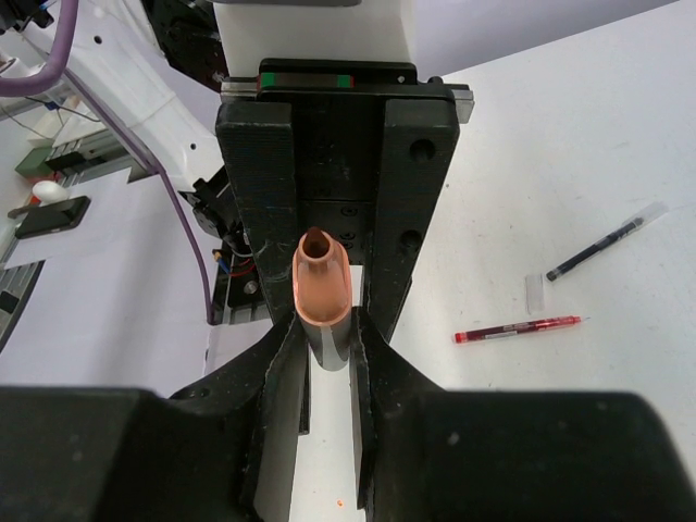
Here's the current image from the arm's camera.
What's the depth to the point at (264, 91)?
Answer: 12.1 centimeters
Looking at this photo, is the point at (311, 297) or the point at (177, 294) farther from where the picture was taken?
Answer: The point at (177, 294)
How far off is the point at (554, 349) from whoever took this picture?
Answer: 39.2 centimeters
